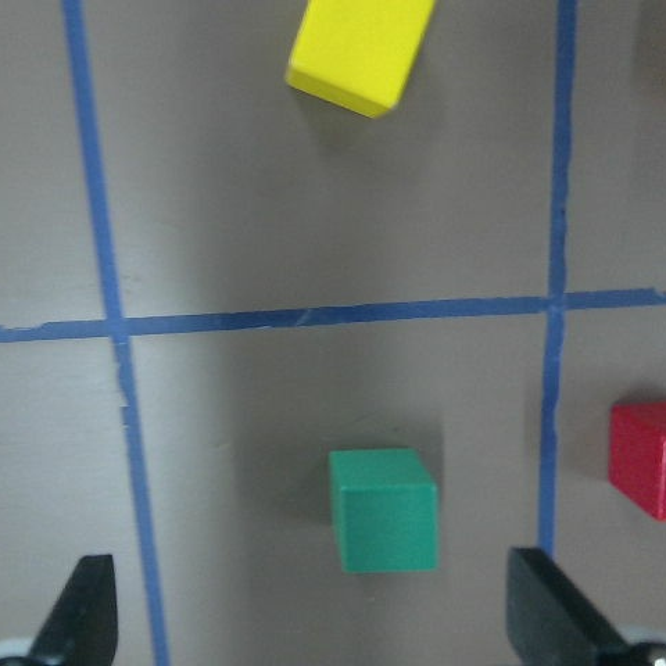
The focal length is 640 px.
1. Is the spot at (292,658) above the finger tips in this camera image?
no
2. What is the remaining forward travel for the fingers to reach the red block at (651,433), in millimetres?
206 millimetres
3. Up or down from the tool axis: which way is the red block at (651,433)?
down
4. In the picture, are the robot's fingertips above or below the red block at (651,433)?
below
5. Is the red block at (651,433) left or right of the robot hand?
right
